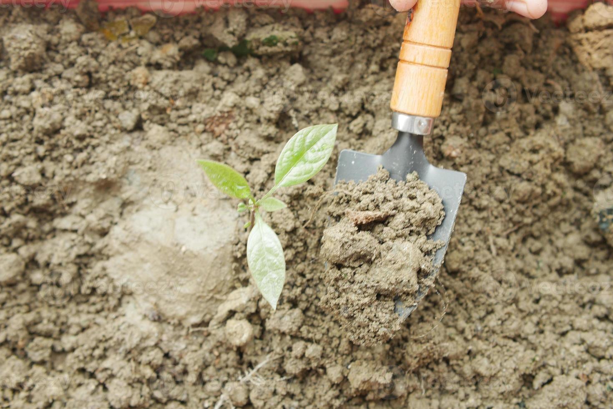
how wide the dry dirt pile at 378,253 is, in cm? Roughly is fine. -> 6 centimetres
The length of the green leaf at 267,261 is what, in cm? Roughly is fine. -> 5 centimetres
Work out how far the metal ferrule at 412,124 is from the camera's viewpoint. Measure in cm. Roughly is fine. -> 36 centimetres
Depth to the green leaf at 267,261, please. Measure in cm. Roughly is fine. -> 34 centimetres
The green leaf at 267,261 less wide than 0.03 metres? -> yes
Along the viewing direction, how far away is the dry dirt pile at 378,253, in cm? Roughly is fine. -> 35 centimetres
